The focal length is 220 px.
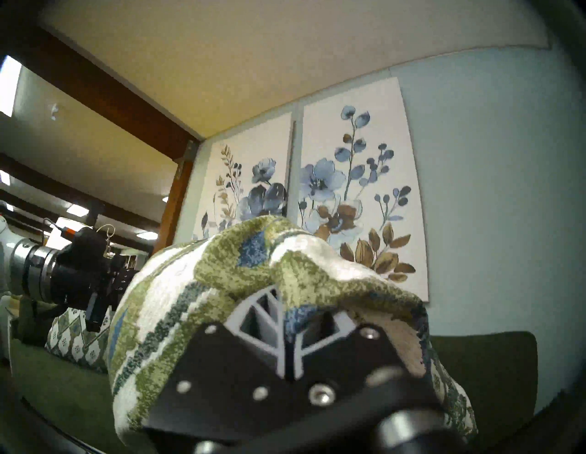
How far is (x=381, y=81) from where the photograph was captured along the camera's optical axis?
1233 millimetres

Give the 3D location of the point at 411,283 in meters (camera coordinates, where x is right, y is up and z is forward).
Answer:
(0.491, -0.235, 0.854)

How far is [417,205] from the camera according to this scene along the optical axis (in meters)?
0.936

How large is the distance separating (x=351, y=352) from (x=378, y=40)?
1622 mm

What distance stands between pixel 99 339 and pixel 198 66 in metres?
1.751

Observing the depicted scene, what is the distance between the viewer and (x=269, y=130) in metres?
1.613

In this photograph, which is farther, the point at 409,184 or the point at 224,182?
the point at 224,182

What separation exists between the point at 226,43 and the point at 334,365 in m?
1.721

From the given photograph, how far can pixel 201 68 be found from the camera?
1.421m

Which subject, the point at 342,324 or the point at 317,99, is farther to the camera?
the point at 317,99

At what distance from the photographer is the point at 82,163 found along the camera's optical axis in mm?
2707

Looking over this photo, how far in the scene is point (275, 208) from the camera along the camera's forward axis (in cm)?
133.8

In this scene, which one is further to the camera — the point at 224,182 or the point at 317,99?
the point at 224,182

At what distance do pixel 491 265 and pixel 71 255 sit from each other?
1163mm

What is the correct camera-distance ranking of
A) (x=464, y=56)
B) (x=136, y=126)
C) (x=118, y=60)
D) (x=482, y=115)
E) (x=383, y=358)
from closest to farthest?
(x=383, y=358) → (x=482, y=115) → (x=464, y=56) → (x=118, y=60) → (x=136, y=126)

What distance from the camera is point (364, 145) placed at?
3.792ft

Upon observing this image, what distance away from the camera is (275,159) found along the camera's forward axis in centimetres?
147.3

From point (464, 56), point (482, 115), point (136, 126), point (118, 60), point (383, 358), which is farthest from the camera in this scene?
point (136, 126)

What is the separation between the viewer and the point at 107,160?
262.4 centimetres

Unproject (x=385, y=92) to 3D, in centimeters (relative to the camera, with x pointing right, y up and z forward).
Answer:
(55.6, 76.9, 119.4)

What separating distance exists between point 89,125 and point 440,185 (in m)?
3.140

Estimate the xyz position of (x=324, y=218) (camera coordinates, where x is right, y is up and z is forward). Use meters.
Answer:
(0.183, 0.036, 1.151)

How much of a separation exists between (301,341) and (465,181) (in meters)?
1.125
